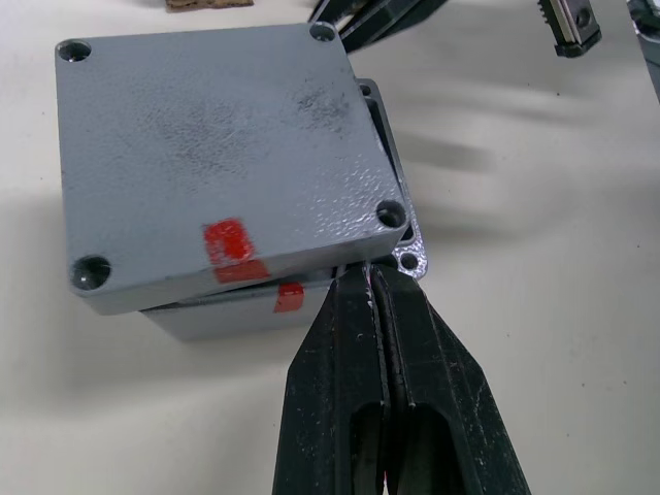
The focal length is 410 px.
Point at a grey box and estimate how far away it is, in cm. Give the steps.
Pixel: (234, 134)
Edges: (63, 178), (386, 156)
Size in pixels = sqrt((386 - 63)^2 + (178 - 156)^2) = 324 px
True size ≈ 7.5 cm
Depth = focal length * true size / size in pixels = 410 * 7.5 / 324 = 9.5 cm
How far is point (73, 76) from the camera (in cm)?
10.1
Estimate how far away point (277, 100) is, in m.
0.106
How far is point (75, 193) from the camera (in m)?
0.089
